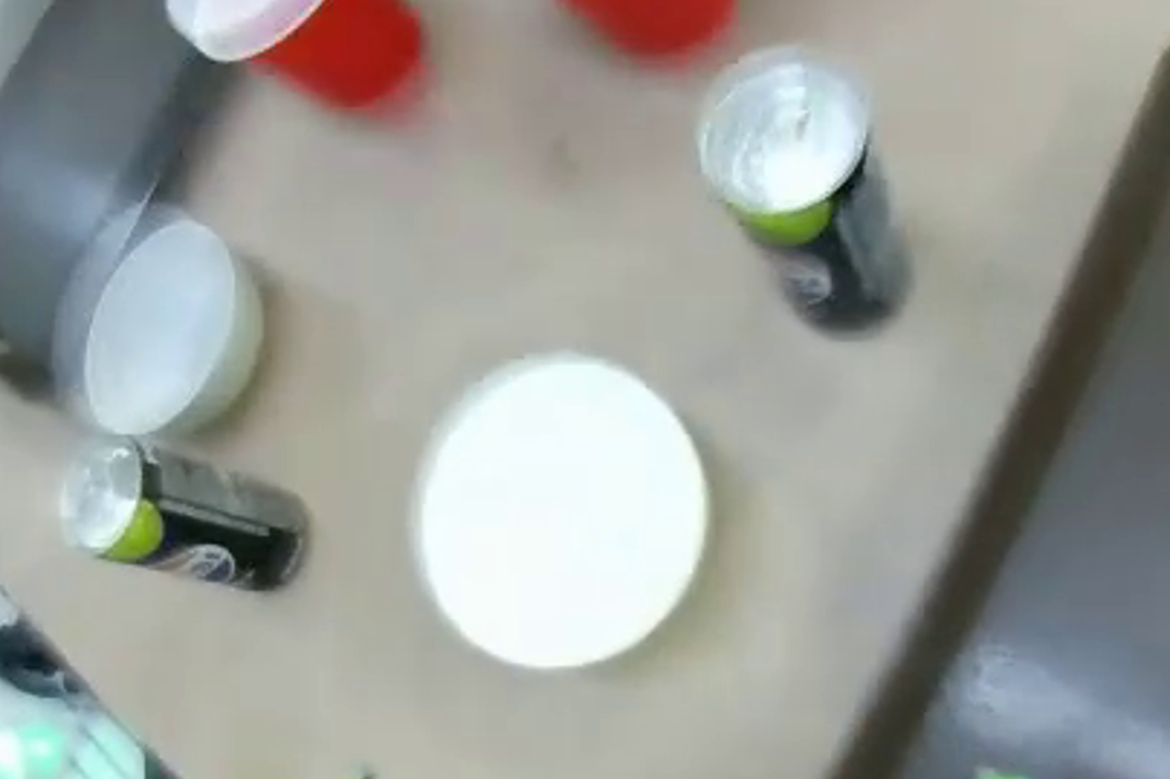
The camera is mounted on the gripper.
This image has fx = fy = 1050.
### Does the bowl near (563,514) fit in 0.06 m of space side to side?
No.

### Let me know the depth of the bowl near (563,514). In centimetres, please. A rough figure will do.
39 cm.

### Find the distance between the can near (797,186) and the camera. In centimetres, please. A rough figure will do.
29 cm.

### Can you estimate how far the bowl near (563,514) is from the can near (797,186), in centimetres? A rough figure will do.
16 cm.

